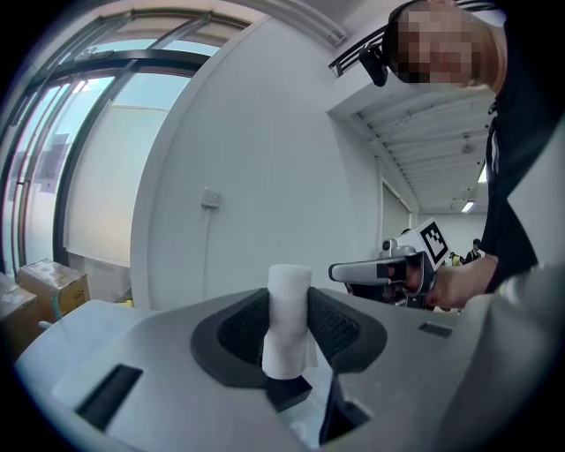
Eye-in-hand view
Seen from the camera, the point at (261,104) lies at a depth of 74.4 cm.
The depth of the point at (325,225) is 103.7 cm.
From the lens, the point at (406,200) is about 291.5 cm away.
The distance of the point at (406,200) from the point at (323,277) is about 377.2 cm.
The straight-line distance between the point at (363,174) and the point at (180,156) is 173.0 cm.
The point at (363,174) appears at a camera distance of 140.5 cm.
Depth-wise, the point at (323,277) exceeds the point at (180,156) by 50.5 cm.
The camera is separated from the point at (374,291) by 17.0 cm.
